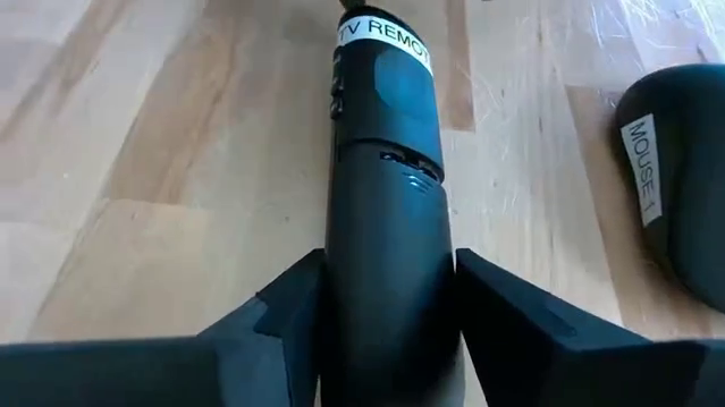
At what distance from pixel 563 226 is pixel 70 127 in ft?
0.595

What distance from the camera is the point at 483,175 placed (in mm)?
139

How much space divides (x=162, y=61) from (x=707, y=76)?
0.208m

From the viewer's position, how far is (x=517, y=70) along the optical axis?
0.550 ft

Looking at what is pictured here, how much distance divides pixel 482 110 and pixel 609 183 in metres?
0.057

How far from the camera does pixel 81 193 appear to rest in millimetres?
121

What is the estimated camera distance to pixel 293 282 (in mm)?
83

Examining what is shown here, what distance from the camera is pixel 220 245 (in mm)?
117

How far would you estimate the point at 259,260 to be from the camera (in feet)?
0.379

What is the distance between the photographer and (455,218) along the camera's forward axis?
0.129 m

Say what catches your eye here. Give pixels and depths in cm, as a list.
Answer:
- TV remote [380,203]: 9.4 cm

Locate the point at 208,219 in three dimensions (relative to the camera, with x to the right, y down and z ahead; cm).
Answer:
(-5.0, 0.5, 12.1)

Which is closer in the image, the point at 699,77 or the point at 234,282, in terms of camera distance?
the point at 234,282

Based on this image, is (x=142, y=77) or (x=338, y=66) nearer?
(x=338, y=66)

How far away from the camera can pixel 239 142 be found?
13.6 centimetres

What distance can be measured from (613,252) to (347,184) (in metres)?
0.099

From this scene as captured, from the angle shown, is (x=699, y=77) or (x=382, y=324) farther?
(x=699, y=77)

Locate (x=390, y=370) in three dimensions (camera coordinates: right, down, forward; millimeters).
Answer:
(6, 35, 78)
